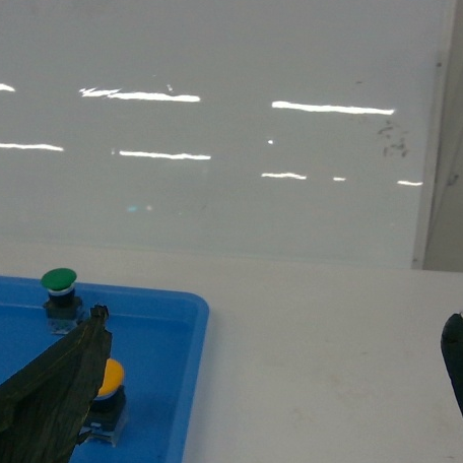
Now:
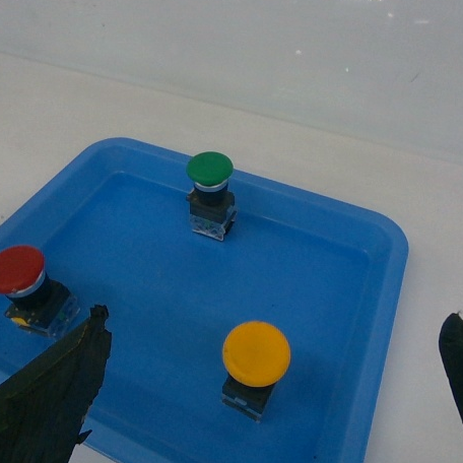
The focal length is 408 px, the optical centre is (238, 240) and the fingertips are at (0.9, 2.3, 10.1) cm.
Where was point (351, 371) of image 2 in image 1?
[177, 393]
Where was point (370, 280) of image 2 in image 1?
[188, 337]
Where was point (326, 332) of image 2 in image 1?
[160, 378]
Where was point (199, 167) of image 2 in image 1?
[50, 277]
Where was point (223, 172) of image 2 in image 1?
[70, 278]
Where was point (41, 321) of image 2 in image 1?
out of view
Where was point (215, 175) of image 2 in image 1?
[63, 281]
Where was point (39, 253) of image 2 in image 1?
out of view
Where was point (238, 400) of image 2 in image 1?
[94, 424]
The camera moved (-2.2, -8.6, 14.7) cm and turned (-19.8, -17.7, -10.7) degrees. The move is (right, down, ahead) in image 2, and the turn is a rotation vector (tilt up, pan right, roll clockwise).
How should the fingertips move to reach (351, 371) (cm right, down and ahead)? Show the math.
Same point in image 1: (177, 393)
Lens distortion: small
Without the rotation = (177, 393) rotated by (19.8, 17.7, 10.7) degrees = (292, 243)
Disparity in y = 243 - 371 = -128 px
Pixels from centre = 243 - 240 = 3 px
Depth = (focal length · move down - pixels from centre · move ahead) / disparity = (408 · (-8.6) - 3 · 14.7) / (-128) = (-3508.8 - 44.1) / (-128) = -3552.9 / (-128) = 27.8 cm
Right of the camera = (x - centre x) · depth / focal length = (351 - 238) · 27.8 / 408 = 7.7 cm
Down from the camera = (y - centre y) · depth / focal length = (371 - 240) · 27.8 / 408 = 8.9 cm
Offset = (right, down, depth) - fingertips = (7.7, 8.9, 27.8) - (0.9, 2.3, 10.1) = (6.8, 6.6, 17.7) cm
Between the fingers? no
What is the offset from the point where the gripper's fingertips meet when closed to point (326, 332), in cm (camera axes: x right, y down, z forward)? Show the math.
Same point in image 1: (160, 378)
Lens distortion: small
Without the rotation = (160, 378) rotated by (19.8, 17.7, 10.7) degrees = (279, 227)
Disparity in y = 227 - 332 = -105 px
Pixels from centre = 227 - 240 = -13 px
Depth = (focal length · move down - pixels from centre · move ahead) / disparity = (408 · (-8.6) - (-13) · 14.7) / (-105) = (-3508.8 - (-191.1)) / (-105) = -3317.7 / (-105) = 31.6 cm
Right of the camera = (x - centre x) · depth / focal length = (326 - 238) · 31.6 / 408 = 6.8 cm
Down from the camera = (y - centre y) · depth / focal length = (332 - 240) · 31.6 / 408 = 7.1 cm
Offset = (right, down, depth) - fingertips = (6.8, 7.1, 31.6) - (0.9, 2.3, 10.1) = (5.9, 4.8, 21.5) cm
Between the fingers? no
